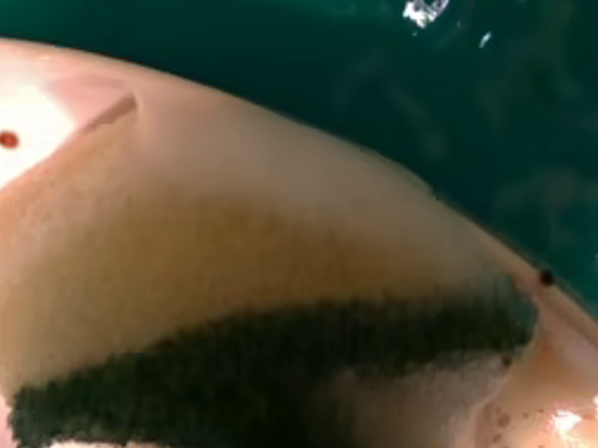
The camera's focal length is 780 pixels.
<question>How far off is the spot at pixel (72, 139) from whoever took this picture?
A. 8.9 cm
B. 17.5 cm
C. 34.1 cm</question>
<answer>A.</answer>
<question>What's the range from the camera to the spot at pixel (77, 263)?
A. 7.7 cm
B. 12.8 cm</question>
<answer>A.</answer>
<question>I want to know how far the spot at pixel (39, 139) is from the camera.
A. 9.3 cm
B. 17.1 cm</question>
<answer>A.</answer>
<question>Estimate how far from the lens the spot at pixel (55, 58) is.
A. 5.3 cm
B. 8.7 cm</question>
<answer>B.</answer>
